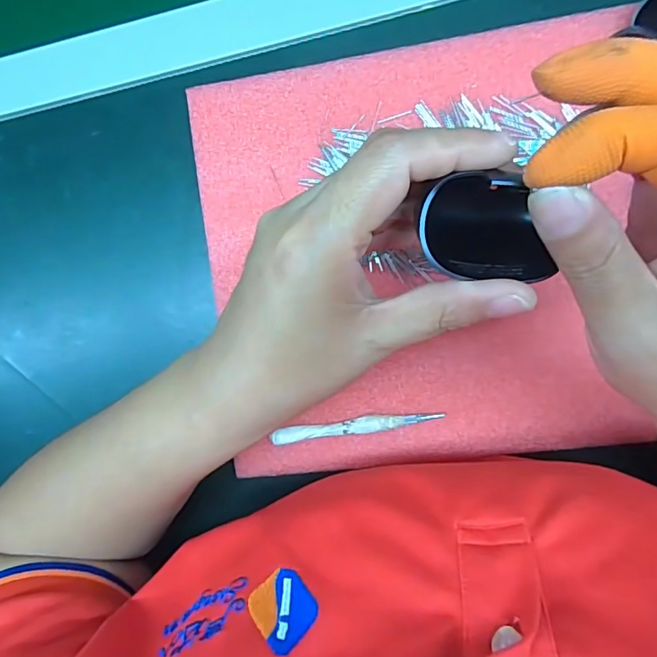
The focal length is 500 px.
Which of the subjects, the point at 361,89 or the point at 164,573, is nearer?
the point at 164,573

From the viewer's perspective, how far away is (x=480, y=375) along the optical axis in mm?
320

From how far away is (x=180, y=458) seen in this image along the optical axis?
0.206 metres

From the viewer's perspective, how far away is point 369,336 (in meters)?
0.180

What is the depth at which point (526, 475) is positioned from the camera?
0.237 m

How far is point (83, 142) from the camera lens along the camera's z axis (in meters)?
0.335

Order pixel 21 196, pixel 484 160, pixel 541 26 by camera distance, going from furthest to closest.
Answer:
1. pixel 21 196
2. pixel 541 26
3. pixel 484 160

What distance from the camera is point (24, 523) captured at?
0.255 meters

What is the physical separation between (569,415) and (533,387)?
28mm

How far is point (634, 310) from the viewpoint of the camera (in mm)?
163

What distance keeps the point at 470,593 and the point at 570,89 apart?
183 mm

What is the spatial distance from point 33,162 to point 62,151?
2.4 cm

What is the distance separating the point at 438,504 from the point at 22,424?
30.6 centimetres

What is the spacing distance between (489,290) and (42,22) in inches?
41.13

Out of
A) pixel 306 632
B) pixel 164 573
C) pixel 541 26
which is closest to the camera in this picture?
pixel 306 632

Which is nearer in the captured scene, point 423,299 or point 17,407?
point 423,299

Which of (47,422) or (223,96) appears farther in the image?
(47,422)

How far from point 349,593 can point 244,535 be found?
0.057 meters

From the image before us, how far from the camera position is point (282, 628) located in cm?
19.1

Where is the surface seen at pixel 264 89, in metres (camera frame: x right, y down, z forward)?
(-0.042, -0.156, 0.316)

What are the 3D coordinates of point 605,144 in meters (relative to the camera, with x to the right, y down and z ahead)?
(0.079, -0.053, 0.143)

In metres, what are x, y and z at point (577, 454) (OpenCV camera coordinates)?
(0.155, 0.078, 0.321)

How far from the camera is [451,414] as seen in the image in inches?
12.75
